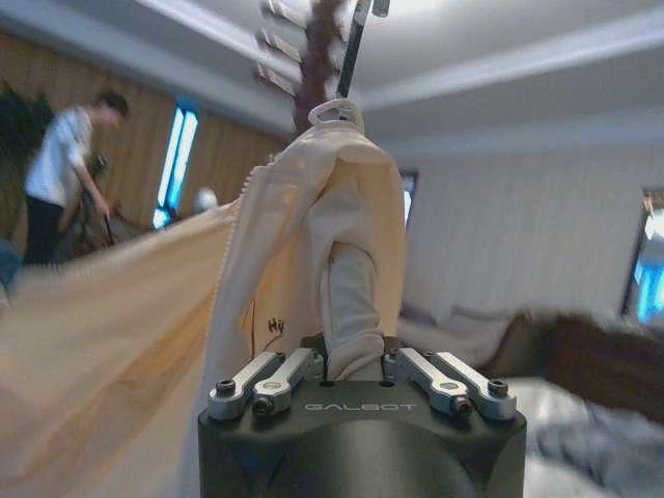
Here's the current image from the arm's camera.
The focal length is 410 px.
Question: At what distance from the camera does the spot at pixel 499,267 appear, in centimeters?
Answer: 385.1 centimeters

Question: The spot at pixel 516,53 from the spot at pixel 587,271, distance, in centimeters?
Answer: 177.3 centimeters

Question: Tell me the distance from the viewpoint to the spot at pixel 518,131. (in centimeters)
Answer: 390.8 centimeters

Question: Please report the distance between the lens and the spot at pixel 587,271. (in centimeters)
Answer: 322.5 centimeters

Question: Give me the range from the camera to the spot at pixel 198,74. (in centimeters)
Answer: 425.2 centimeters

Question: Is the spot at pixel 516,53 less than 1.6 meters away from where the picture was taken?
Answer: no

